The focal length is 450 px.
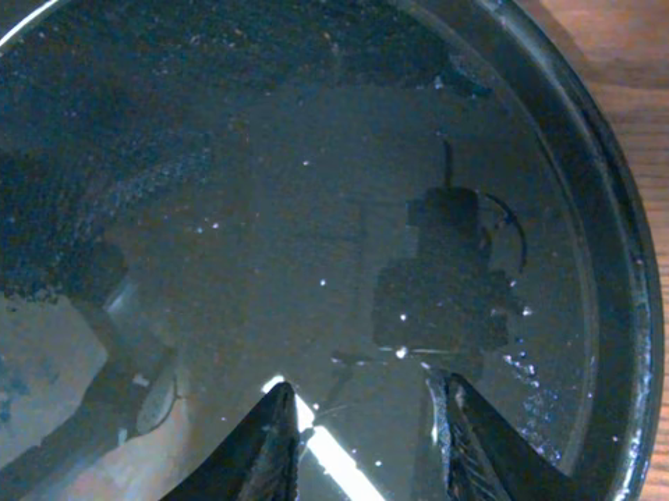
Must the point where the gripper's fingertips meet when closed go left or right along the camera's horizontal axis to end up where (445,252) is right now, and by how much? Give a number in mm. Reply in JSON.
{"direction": "right", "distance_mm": 40}

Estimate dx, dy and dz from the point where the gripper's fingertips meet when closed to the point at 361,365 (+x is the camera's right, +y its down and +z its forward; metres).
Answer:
(0.007, 0.014, 0.096)

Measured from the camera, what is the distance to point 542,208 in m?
0.171

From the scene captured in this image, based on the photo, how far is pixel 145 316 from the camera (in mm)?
210

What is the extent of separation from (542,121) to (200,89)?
141 millimetres

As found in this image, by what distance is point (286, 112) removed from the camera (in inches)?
7.46

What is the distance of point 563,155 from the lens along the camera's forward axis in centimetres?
16.7

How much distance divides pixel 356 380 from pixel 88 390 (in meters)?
0.129

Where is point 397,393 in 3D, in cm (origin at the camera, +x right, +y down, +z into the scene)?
(2.7, 6.0, 18.8)

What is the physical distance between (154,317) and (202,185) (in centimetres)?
6.5

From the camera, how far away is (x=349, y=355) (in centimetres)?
19.2

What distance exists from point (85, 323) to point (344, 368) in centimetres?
12.4

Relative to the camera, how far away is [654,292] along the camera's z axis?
0.160 metres

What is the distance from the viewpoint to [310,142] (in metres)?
0.189

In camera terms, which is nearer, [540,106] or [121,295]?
[540,106]

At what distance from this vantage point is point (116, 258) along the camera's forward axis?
211 millimetres

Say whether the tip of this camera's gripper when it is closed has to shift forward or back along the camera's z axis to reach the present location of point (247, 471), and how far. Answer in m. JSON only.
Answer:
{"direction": "back", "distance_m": 0.034}

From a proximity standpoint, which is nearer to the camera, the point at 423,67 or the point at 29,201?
the point at 423,67

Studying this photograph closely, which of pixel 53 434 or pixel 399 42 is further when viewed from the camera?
pixel 53 434

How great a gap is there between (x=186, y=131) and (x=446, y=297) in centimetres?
13.2

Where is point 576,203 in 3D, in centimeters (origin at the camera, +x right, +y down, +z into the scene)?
(9.3, -1.8, 16.8)

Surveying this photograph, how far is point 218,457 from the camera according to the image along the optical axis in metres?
0.066

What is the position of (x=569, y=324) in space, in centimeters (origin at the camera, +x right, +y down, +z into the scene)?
(9.2, 2.9, 17.2)

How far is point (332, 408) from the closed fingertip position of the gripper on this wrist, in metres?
0.105

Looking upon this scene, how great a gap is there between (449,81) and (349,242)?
0.075 m
